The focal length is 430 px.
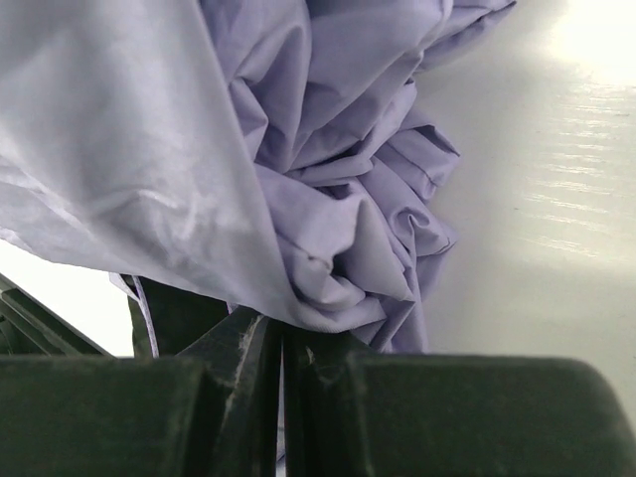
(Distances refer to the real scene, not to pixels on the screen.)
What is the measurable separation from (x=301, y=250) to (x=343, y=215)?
16 mm

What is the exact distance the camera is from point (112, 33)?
0.250 ft

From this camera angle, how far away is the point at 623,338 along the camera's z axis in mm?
99

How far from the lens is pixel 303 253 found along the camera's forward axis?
92 mm

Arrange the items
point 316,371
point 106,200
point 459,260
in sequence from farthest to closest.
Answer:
point 459,260 → point 106,200 → point 316,371

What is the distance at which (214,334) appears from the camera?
9.4cm

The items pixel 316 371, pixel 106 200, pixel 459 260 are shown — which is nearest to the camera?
pixel 316 371

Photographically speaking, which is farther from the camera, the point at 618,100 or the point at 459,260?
the point at 459,260

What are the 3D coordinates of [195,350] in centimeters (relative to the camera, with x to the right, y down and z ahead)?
(-2.5, 2.2, 8.5)

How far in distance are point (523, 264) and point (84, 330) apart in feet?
0.94

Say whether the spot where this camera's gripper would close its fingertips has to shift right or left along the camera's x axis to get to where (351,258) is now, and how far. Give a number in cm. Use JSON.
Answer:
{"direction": "right", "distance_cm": 2.0}

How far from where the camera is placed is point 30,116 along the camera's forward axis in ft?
0.28

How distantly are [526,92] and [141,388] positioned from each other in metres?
0.10

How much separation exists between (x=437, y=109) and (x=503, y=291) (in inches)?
1.97

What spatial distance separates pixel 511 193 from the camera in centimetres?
10.7

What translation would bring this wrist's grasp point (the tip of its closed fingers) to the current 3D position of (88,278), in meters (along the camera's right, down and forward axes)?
(-0.134, 0.008, 0.115)

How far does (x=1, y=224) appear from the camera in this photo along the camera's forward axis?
0.397 feet

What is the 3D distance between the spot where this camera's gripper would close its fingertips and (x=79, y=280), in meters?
0.19

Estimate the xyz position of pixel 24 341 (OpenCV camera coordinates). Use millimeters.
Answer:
(-250, 88, 346)

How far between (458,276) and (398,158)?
0.120ft

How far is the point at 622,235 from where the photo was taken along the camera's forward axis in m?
0.10

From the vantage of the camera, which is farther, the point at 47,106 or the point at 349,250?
the point at 349,250

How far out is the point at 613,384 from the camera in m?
0.10

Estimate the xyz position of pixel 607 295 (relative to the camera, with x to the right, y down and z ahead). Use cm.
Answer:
(6.5, 1.3, 9.9)

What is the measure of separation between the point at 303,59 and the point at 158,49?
0.03 meters

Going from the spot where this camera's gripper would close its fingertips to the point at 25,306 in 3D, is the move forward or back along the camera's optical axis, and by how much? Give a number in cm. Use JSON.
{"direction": "forward", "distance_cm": 19.9}
